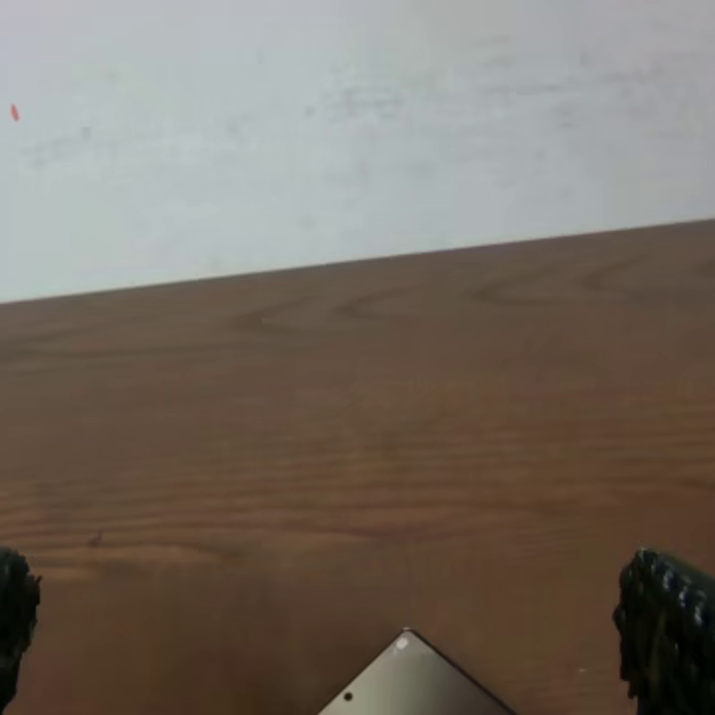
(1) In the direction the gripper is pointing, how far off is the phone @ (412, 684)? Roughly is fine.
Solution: About 0.09 m along the axis.
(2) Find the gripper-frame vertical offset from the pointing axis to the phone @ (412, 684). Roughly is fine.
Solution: It's 0.14 m down in the gripper's frame.
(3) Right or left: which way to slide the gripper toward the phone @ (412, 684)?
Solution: The phone @ (412, 684)? right.
